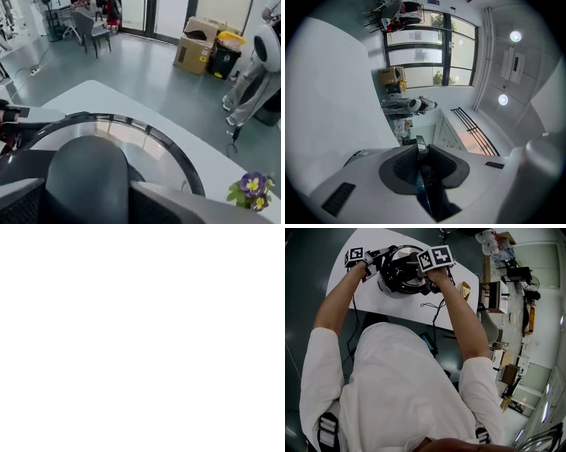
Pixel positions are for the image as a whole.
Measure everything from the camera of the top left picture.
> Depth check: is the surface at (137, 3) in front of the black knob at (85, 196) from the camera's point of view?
No
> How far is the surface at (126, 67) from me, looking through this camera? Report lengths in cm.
Close to 213.7 cm.
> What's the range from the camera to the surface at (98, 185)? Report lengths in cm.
Around 6.2 cm.
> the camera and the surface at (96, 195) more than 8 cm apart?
No
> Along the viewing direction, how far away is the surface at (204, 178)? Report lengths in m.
The depth is 0.395 m.
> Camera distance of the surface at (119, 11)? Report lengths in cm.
It's roughly 251.5 cm from the lens.
